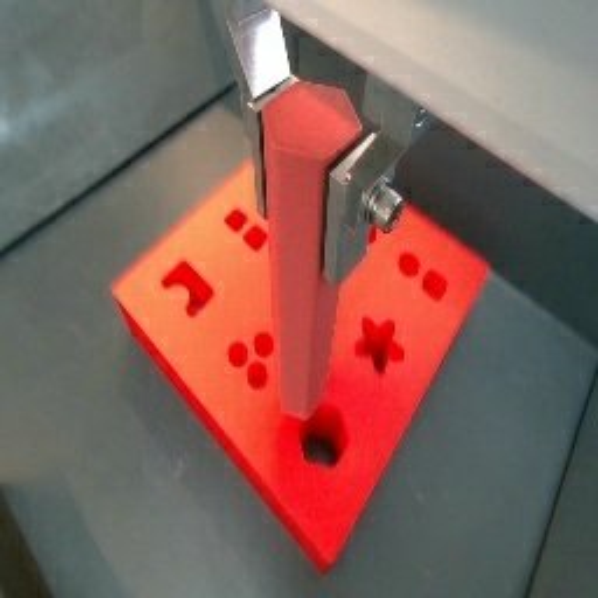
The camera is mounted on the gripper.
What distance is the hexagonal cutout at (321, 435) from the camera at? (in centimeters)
28.6 centimeters

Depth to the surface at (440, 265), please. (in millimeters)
318 millimeters

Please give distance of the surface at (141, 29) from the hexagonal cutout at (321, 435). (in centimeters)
42.3 centimeters

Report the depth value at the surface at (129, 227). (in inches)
15.5 inches

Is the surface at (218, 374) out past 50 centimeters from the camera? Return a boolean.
False

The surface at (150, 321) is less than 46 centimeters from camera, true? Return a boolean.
True

